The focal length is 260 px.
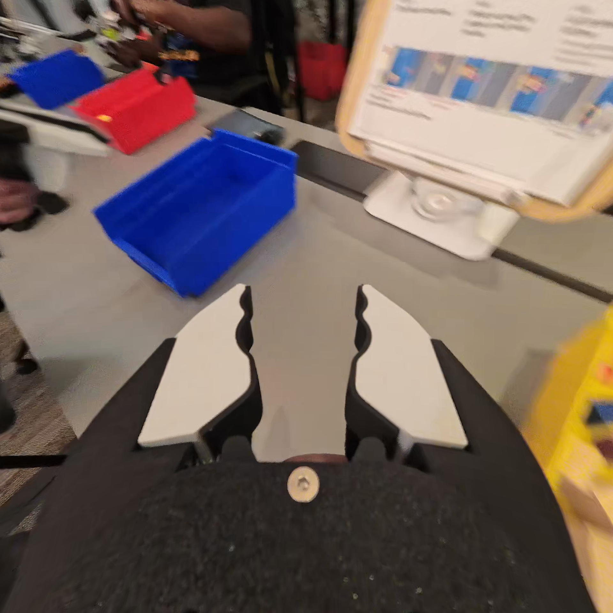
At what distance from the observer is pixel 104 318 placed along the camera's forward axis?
431 millimetres

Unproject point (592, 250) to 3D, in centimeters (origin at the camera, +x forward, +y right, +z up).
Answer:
(38.6, 43.0, 8.4)

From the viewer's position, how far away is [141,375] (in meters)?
0.076

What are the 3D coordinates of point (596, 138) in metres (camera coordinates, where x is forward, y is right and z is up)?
(0.245, 0.276, 0.160)

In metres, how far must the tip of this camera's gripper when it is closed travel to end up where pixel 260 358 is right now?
0.243

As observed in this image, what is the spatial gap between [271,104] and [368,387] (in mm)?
1501

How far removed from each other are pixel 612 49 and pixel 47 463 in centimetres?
125.6

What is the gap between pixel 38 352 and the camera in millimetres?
414

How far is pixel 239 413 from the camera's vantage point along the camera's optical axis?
0.223 feet

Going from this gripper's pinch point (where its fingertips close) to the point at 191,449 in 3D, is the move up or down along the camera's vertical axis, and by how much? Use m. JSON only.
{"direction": "down", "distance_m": 0.043}

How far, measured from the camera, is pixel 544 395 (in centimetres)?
27.9

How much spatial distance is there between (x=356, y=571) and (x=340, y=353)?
31.7cm

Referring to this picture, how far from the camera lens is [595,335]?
0.246 metres

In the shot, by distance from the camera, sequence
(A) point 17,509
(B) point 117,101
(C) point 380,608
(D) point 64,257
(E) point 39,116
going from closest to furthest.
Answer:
1. (C) point 380,608
2. (E) point 39,116
3. (D) point 64,257
4. (B) point 117,101
5. (A) point 17,509

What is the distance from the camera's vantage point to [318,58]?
2083 mm

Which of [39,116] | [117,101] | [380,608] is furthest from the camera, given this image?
[117,101]

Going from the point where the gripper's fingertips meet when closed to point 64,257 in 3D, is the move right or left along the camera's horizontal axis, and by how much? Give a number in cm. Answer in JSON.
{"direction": "left", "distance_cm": 49.4}

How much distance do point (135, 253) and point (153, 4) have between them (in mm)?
1012

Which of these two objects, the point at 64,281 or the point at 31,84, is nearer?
the point at 64,281

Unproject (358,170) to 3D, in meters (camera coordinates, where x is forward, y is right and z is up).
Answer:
(0.555, 0.113, 0.294)

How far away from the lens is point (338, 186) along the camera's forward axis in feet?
1.754

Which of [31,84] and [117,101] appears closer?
[117,101]

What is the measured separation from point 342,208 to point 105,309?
462 mm

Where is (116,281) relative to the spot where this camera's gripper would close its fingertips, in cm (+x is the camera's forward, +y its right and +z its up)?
(32.8, -34.7, 3.6)

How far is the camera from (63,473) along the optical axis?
54 millimetres

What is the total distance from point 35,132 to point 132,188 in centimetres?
23.0

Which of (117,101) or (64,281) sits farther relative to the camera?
(117,101)
